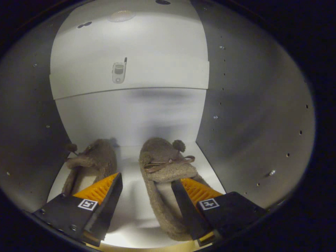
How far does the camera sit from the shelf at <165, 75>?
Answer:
Looks like 21.0 cm.
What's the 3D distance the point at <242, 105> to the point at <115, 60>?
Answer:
23.9 cm or so.
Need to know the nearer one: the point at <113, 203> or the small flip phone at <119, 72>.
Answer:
The point at <113, 203> is closer to the camera.
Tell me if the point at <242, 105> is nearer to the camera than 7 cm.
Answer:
No.
